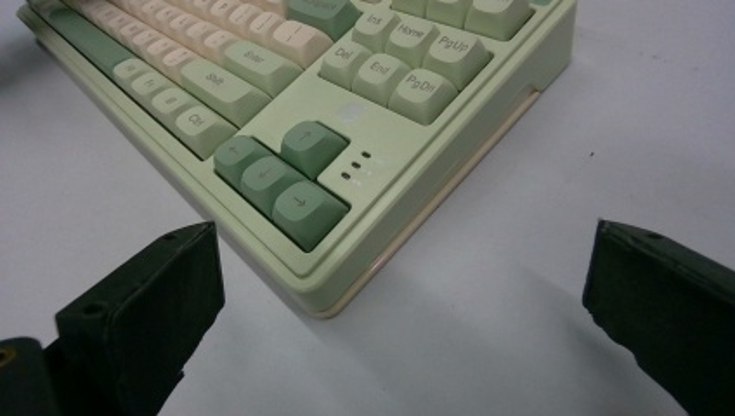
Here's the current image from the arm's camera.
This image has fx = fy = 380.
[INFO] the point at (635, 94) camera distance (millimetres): 146
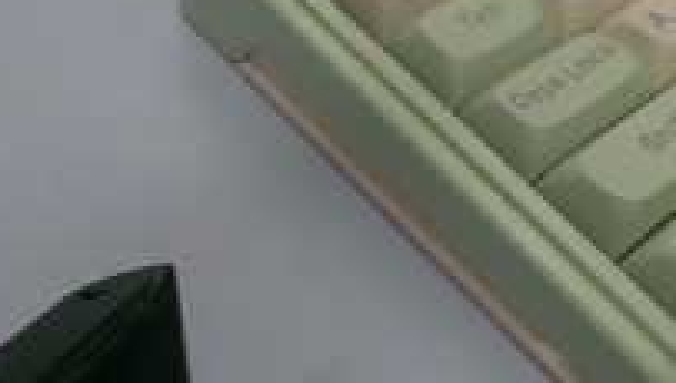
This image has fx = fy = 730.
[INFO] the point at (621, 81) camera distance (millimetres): 120
